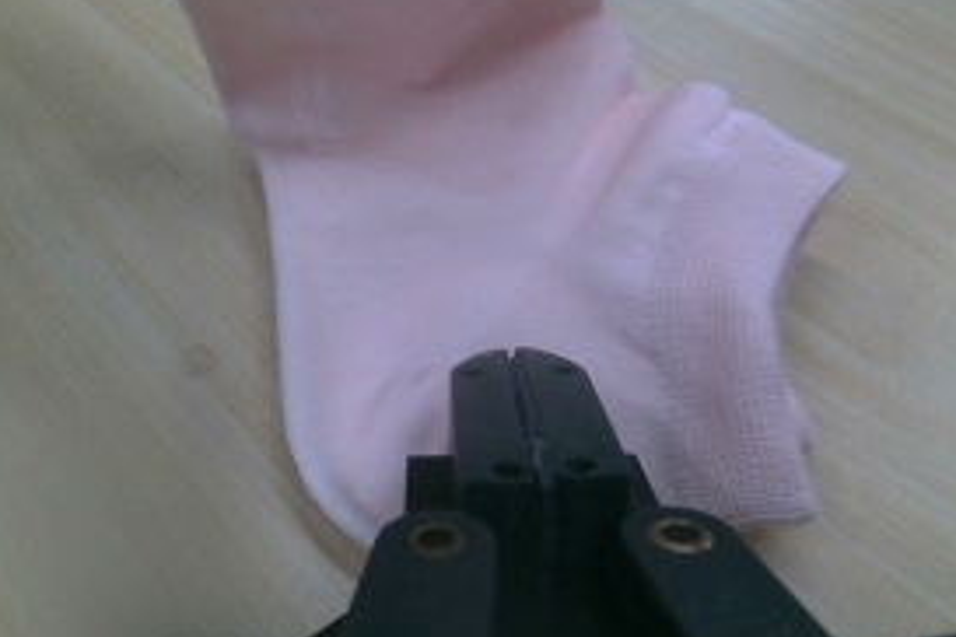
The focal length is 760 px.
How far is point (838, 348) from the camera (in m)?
0.13
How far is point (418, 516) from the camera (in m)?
0.07
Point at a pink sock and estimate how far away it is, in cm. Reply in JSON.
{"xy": [520, 204], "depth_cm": 12.4}
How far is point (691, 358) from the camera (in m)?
0.10
